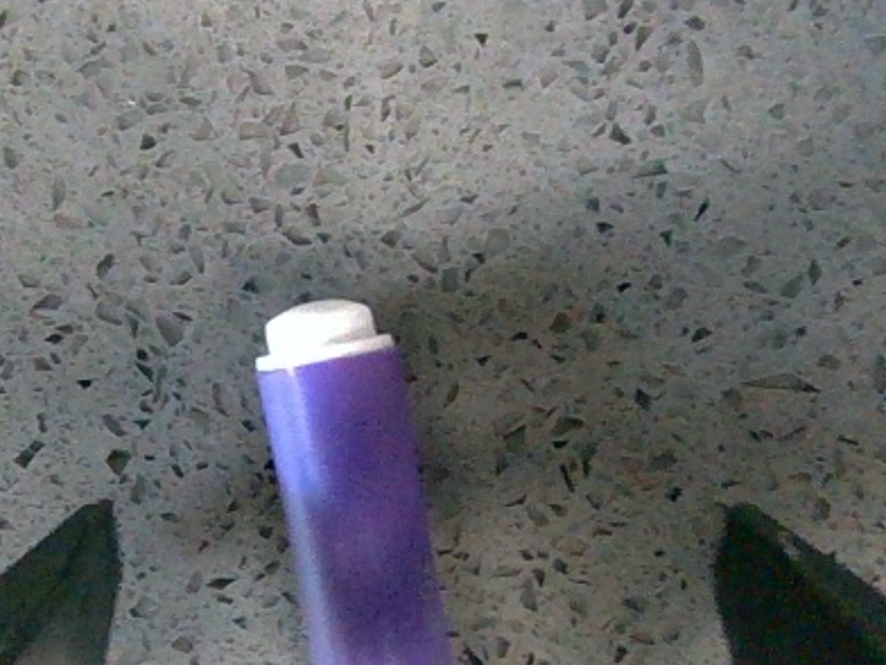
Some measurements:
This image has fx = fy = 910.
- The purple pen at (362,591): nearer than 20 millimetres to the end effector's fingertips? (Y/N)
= Y
